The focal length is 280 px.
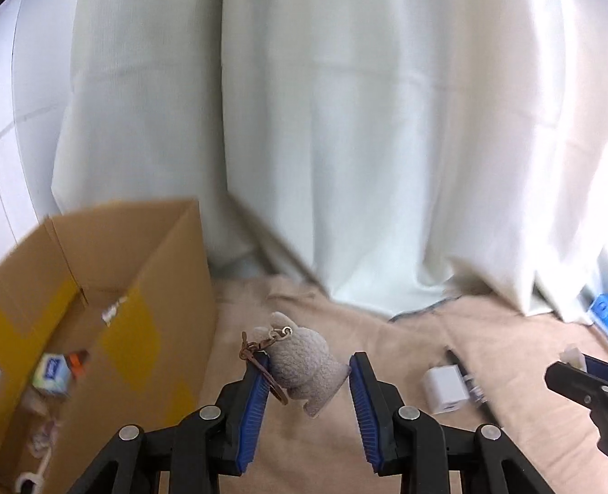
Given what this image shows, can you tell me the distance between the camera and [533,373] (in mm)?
213

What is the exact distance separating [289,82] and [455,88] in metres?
0.180

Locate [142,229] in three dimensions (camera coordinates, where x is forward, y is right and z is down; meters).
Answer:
(0.278, -0.181, -0.024)

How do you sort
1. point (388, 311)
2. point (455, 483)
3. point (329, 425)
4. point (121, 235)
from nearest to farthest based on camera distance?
point (455, 483), point (329, 425), point (121, 235), point (388, 311)

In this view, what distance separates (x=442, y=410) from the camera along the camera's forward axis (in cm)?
20.5

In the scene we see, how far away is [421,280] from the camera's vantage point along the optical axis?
0.384 meters

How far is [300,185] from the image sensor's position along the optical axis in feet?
0.931

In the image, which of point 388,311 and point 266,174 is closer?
point 266,174

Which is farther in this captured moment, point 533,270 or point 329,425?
point 533,270

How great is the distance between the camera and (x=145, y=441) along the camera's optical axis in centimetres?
5.7

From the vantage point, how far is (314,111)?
9.93 inches

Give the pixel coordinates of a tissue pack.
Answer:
[52,372]

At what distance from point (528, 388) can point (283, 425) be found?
26.6 centimetres

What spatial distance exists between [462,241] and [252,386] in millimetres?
325

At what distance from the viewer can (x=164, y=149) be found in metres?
0.255

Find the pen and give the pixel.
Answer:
(463,372)

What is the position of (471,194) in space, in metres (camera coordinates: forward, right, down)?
(0.283, 0.194, -0.066)

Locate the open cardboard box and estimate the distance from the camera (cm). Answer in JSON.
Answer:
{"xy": [154, 296], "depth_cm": 17.3}

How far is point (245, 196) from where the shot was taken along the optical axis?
291 mm

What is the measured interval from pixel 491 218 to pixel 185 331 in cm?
35.3

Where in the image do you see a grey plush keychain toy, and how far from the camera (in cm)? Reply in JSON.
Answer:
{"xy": [301, 372], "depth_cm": 10.9}

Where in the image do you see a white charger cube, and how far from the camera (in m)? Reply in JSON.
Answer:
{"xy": [443, 388], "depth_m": 0.214}
